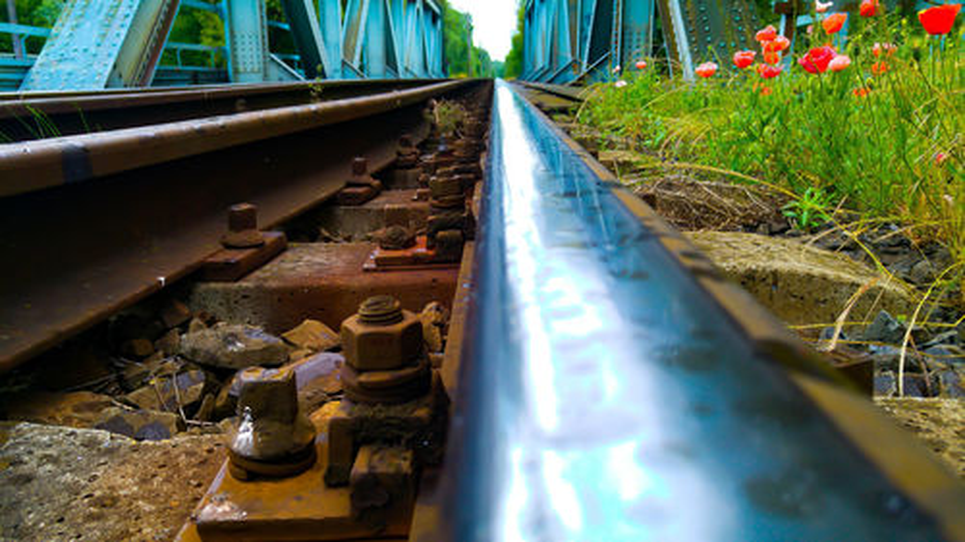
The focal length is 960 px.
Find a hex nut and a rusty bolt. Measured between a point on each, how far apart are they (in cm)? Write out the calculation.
Hex nut: pixel (381, 342), depth ≈ 46.5 cm
Rusty bolt: pixel (271, 417), depth ≈ 50.6 cm
Gap across the image ≈ 7.6 cm
Depth gap = 50.6 − 46.5 = 4.1 cm
Straight-line distance = √(gap across the image² + depth gap²) = √(7.6² + 4.1²) = 8.6 cm
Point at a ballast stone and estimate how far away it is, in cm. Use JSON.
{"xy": [234, 346], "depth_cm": 75.5}
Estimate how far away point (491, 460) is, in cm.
24.5
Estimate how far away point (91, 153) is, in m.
0.743
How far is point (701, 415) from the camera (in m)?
0.245
